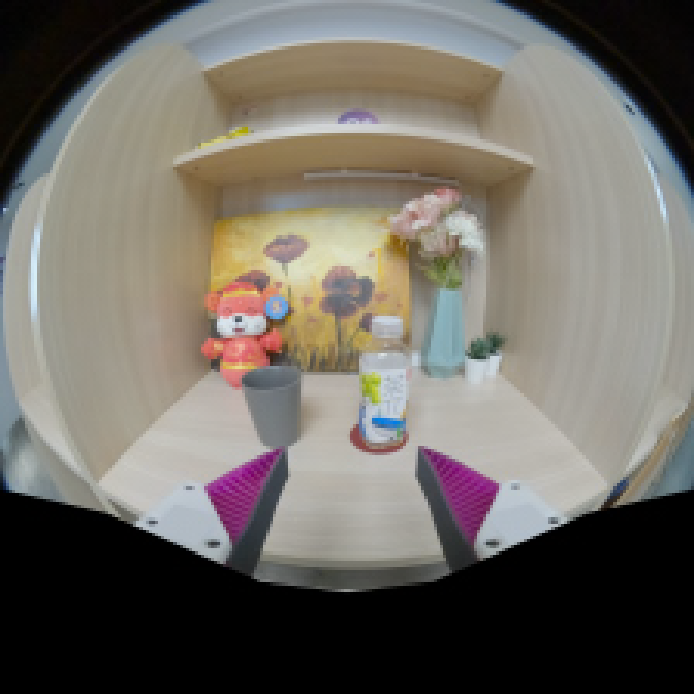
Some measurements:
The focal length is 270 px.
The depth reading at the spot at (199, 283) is 58 cm.
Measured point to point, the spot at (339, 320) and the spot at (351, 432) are 29 cm apart.
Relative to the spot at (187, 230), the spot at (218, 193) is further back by 11 cm.
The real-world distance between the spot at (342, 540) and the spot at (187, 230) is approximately 64 cm.
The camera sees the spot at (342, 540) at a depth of 22 cm.
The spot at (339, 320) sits 62 cm from the camera.
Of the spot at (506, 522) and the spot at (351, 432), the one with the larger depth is the spot at (351, 432).
